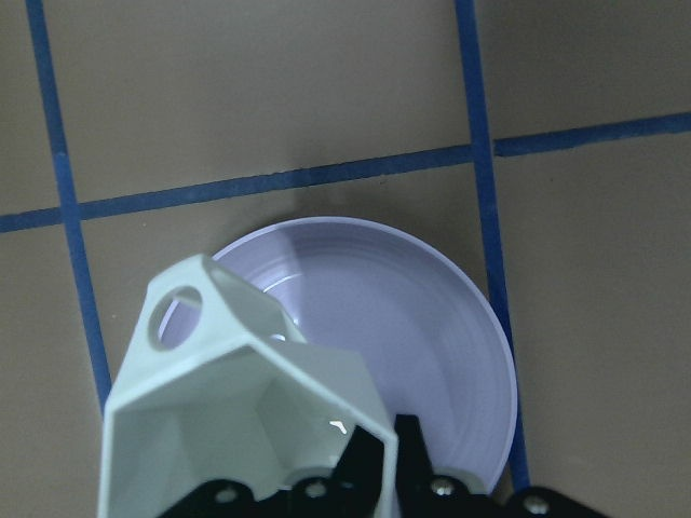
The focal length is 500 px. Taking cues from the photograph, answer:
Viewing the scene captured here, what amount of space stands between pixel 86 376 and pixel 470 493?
265mm

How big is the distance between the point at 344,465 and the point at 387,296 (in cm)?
15.4

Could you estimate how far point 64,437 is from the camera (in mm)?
305

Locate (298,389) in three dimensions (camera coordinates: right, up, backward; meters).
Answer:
(-0.024, -0.061, -0.232)

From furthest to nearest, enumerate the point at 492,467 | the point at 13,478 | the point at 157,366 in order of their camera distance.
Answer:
the point at 13,478, the point at 492,467, the point at 157,366

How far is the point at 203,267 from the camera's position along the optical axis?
0.170 metres

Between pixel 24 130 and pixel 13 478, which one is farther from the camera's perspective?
pixel 13 478

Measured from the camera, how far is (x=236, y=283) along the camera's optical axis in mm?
186

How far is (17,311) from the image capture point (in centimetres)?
29.9

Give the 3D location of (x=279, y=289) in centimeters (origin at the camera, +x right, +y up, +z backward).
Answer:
(-4.0, -1.8, -27.8)

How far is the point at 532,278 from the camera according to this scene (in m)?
0.278

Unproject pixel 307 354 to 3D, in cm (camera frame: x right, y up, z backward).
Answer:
(-1.3, -2.9, -15.1)

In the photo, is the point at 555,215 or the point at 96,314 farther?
the point at 96,314

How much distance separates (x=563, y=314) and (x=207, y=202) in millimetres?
210

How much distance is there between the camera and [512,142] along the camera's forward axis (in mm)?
271

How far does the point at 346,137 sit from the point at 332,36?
0.179ft

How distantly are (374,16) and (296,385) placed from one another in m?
0.197

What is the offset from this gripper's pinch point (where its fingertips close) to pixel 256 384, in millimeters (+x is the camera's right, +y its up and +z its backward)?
(-49, 8, -38)

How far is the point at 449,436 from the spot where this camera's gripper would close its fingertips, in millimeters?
133

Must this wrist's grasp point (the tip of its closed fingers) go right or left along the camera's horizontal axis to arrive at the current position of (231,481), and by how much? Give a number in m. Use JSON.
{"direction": "left", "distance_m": 0.038}

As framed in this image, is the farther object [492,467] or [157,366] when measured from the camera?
[492,467]

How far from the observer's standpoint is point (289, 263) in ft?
0.893

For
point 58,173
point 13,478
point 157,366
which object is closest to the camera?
point 157,366

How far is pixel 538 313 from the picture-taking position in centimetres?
28.0

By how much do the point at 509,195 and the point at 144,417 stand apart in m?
0.210

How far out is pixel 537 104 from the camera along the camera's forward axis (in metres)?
0.269

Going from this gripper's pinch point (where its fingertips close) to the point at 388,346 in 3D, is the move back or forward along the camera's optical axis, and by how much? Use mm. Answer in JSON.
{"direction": "forward", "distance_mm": 118}
